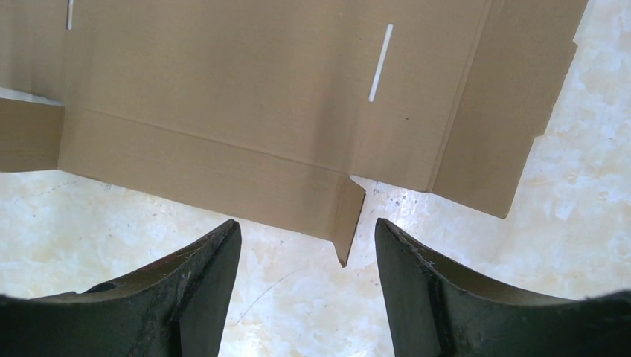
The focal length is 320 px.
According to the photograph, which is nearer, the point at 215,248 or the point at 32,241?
the point at 215,248

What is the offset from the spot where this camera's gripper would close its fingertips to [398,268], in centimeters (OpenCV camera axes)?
(3.2, 1.0, -3.9)

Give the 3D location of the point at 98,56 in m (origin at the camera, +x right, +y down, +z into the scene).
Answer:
(-0.181, -0.103, 0.265)

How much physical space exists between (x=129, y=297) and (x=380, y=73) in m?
0.232

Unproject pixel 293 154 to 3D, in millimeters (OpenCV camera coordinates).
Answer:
(-18, -22, 267)

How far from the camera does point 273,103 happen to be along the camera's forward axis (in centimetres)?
26.1

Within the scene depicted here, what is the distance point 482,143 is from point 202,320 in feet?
0.786

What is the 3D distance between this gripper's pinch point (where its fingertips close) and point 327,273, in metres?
0.151

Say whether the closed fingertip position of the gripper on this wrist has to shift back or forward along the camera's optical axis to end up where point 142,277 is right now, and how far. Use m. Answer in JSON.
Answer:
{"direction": "back", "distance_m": 0.068}

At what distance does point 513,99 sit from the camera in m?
0.245

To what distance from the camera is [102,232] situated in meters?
0.297

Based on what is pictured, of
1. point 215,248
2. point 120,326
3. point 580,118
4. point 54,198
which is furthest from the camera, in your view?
point 54,198

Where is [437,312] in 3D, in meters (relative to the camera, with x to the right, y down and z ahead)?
(0.029, 0.031, 0.076)

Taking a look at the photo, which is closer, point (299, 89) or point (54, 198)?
point (299, 89)

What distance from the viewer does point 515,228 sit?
0.867 ft

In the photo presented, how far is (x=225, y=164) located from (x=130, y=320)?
0.730 feet

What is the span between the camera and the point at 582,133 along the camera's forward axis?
246 millimetres

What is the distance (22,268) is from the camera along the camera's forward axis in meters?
0.313

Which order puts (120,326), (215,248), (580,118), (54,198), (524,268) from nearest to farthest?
(120,326)
(215,248)
(580,118)
(524,268)
(54,198)

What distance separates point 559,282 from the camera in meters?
0.270

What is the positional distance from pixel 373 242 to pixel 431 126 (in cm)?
10.6

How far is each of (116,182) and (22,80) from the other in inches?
4.56

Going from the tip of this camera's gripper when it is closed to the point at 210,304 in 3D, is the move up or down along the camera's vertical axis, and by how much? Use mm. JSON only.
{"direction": "down", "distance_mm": 20}

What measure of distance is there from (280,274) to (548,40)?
283 mm

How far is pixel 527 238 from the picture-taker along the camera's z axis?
265 millimetres

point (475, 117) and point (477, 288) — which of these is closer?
point (477, 288)

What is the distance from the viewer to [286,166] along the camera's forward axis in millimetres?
270
